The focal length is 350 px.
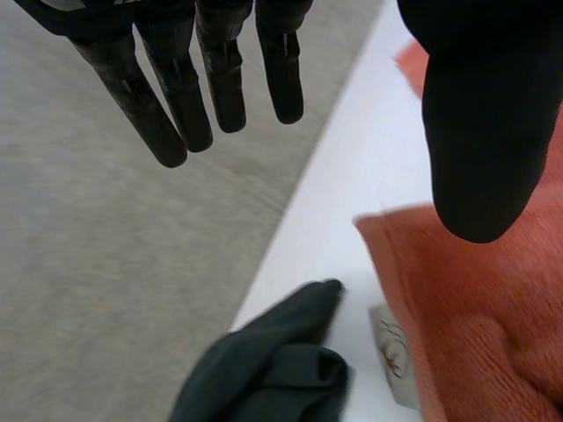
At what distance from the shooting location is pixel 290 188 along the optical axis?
2.188 ft

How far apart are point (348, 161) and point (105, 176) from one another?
379 millimetres

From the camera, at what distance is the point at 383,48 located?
659mm

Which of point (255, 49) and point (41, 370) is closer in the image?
point (41, 370)

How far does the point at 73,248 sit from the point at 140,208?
4.28 inches

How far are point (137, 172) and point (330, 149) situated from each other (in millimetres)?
328

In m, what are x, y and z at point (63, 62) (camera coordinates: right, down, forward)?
(-0.333, -0.231, 0.522)

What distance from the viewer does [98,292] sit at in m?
0.507

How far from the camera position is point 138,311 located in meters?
0.526

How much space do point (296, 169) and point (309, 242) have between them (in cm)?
20.0

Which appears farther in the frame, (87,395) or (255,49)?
(255,49)

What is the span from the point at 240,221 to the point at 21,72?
1.293 feet

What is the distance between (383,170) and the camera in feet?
1.553

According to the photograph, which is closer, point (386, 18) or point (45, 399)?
point (45, 399)

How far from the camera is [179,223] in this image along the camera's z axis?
22.39 inches

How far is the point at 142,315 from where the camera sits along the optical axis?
0.529m

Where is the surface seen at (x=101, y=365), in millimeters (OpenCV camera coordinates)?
(-264, 221, 500)

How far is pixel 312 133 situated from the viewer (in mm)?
706

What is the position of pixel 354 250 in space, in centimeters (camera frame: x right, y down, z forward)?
(9.2, 4.6, 43.7)

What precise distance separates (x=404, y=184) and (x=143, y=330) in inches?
17.07

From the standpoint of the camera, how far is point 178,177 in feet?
1.890
